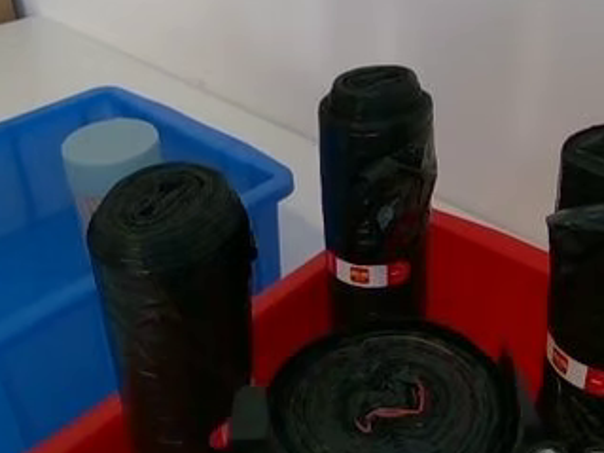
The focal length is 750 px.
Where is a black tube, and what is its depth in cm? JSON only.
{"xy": [169, 232], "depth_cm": 18.5}
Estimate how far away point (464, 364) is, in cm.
14.2
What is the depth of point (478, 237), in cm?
34.0
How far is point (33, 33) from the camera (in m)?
0.748
